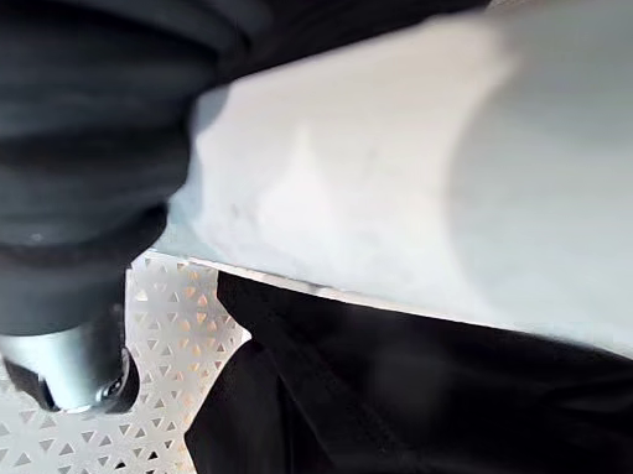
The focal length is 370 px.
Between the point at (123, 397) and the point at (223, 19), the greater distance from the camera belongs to the point at (123, 397).
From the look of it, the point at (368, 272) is 6.3 centimetres from the camera.
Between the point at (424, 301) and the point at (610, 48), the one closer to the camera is the point at (610, 48).
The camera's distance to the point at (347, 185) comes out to 5.4 centimetres.
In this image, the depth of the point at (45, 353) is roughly 7.2 centimetres.
